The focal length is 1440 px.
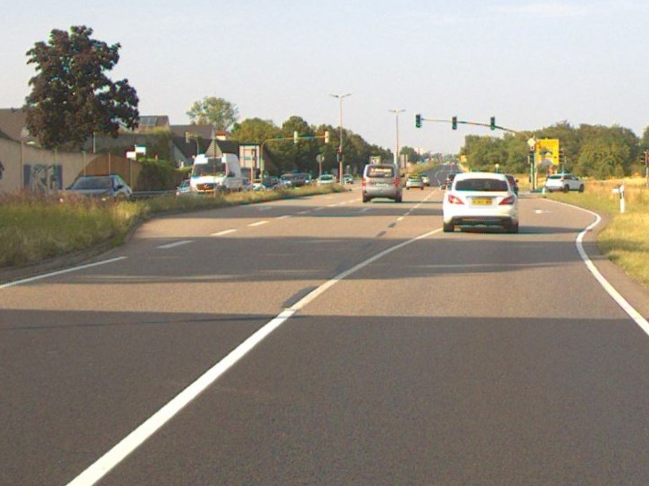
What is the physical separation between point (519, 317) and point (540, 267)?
25.5 ft

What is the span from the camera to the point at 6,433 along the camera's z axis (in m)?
8.70

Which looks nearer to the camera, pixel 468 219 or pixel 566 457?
pixel 566 457

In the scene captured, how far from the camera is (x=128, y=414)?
9193mm

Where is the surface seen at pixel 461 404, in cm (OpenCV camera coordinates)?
(91, 101, 954)

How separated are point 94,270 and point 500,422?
44.9 ft

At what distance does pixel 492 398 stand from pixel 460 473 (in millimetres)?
2337

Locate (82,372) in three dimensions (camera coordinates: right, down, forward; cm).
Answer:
(-177, 91, 1107)

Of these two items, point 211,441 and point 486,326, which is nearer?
point 211,441

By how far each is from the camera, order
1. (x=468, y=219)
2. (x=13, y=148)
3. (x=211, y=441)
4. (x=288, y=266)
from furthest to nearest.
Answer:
1. (x=13, y=148)
2. (x=468, y=219)
3. (x=288, y=266)
4. (x=211, y=441)

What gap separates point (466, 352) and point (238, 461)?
4.69 m

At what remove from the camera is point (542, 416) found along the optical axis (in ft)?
29.7

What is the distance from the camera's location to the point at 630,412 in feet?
29.8

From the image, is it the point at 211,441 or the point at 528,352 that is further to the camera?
the point at 528,352

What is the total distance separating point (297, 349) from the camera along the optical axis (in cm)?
1240

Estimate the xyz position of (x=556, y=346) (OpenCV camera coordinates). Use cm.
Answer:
(202, 87, 1249)

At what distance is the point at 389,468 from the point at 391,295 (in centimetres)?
1009

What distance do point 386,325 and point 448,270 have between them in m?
8.14

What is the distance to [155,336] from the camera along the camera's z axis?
13438mm

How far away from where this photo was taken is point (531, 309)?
15889 mm

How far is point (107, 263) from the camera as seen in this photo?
2321 cm

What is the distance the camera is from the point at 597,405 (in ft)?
30.9

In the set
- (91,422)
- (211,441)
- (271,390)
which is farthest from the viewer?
(271,390)
